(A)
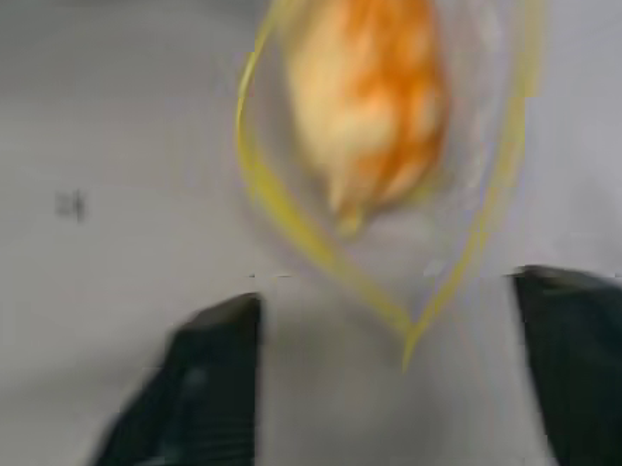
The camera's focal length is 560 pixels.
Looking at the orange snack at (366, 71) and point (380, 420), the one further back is the orange snack at (366, 71).
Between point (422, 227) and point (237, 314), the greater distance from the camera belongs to point (422, 227).
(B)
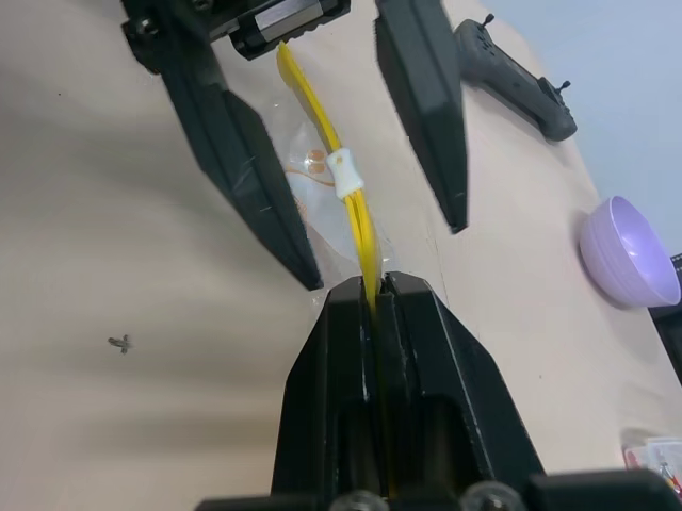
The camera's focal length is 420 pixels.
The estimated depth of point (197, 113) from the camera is 108 millimeters.
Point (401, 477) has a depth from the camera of 64 millimeters.
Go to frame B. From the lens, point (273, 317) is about 210 millimeters away.
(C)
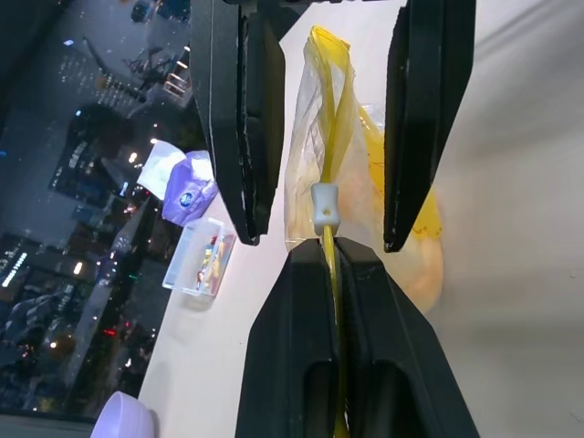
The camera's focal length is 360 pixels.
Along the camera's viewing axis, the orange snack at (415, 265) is 179 millimeters out.
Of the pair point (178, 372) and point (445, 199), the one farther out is point (178, 372).
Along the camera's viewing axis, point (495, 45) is 228 millimeters out.
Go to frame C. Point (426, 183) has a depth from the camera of 89 millimeters.
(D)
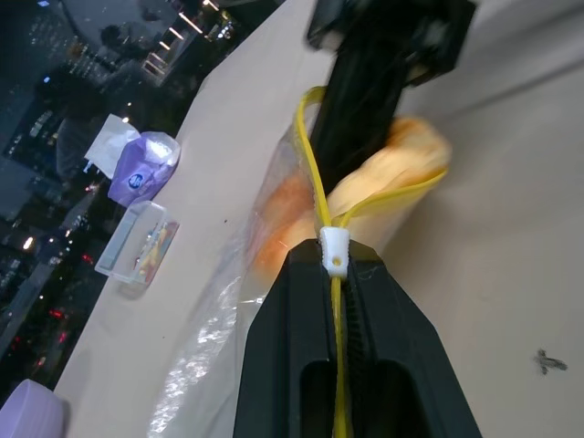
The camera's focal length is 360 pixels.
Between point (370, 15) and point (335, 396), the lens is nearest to point (335, 396).
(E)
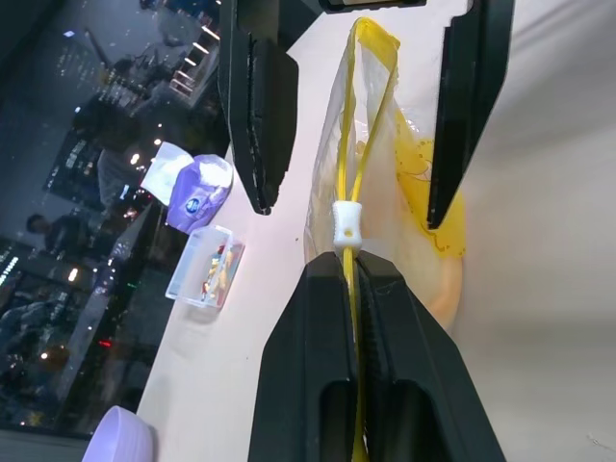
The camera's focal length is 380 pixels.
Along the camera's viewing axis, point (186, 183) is 618 millimeters out.
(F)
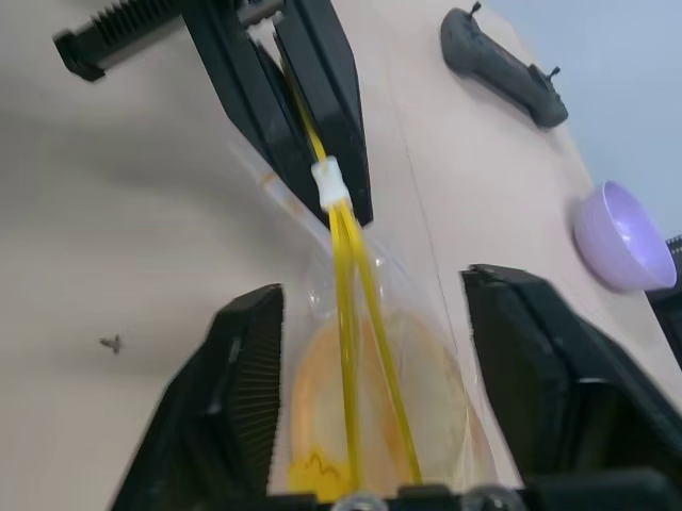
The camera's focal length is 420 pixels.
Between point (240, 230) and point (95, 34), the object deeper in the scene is point (240, 230).
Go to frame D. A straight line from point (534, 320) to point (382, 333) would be 90 millimeters long.
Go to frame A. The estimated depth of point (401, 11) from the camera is 185 millimeters.
